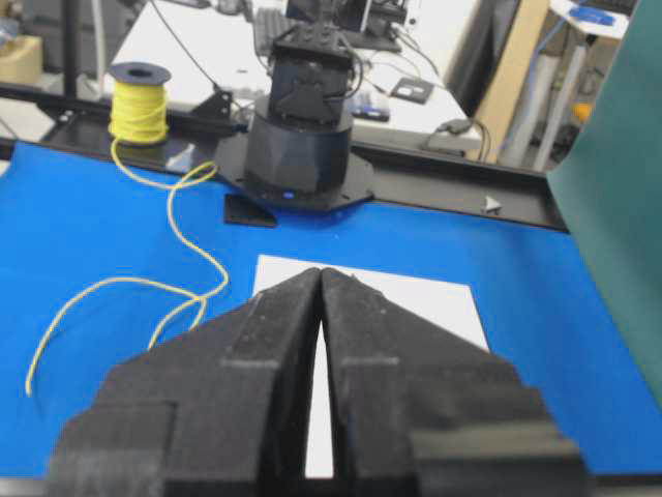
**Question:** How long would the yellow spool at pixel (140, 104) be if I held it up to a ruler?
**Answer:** 10.3 centimeters

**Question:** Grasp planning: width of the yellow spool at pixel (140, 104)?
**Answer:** 6.5 centimeters

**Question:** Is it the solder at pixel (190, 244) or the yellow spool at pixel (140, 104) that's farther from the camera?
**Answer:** the yellow spool

